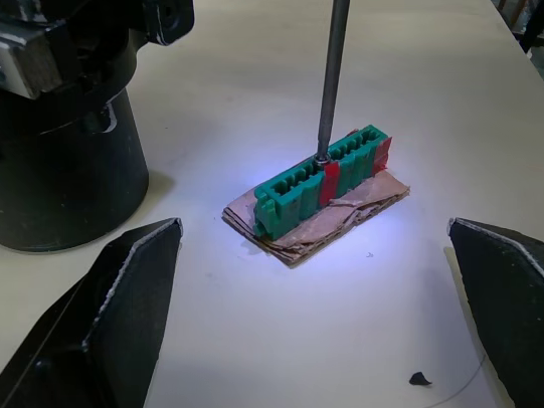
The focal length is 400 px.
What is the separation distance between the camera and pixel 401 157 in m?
0.14

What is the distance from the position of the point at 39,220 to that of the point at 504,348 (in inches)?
4.11

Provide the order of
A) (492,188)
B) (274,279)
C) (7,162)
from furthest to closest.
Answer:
(492,188), (274,279), (7,162)

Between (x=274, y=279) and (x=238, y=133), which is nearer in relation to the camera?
(x=274, y=279)

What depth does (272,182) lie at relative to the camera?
0.10m

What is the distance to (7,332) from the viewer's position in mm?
91

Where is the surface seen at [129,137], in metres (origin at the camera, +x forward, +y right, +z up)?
(0.103, -0.037, 0.017)

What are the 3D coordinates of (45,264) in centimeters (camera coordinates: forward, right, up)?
(10.3, -5.8, -1.6)

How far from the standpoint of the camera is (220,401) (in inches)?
3.19

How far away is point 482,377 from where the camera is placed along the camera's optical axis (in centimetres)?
8.4

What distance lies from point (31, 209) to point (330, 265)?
7.3cm

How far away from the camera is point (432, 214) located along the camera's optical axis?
0.12 meters

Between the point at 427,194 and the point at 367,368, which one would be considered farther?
the point at 427,194

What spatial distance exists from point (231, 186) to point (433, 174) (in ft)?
0.22

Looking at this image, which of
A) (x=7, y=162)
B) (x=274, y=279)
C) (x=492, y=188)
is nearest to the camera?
(x=7, y=162)

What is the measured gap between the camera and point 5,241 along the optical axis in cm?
10.1

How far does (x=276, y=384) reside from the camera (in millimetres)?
84

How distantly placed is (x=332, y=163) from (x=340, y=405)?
57mm

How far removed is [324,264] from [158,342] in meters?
0.04

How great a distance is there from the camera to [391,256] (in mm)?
107

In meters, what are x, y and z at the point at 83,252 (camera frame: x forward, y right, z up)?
(0.106, -0.050, -0.013)

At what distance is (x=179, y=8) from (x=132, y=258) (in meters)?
0.05

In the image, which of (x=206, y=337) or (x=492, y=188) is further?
(x=492, y=188)
